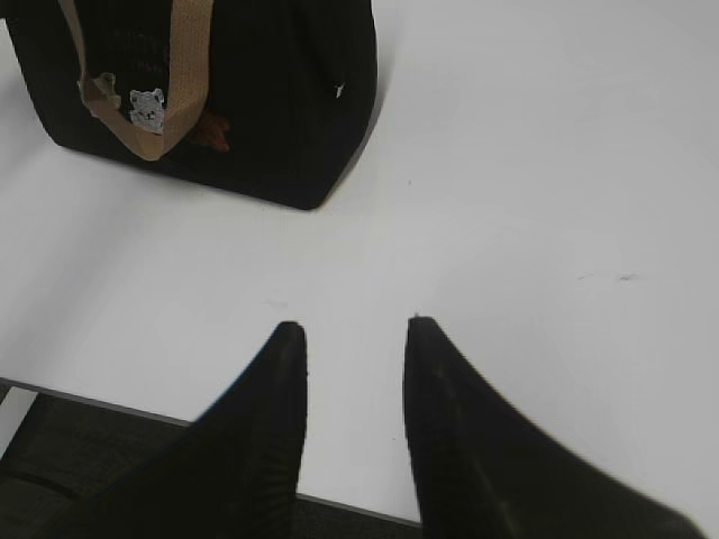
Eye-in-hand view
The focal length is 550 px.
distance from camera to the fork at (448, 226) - not in view
bag position in the image - (282, 101)
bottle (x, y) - can't see any bottle
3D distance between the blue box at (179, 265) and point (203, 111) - not in this picture
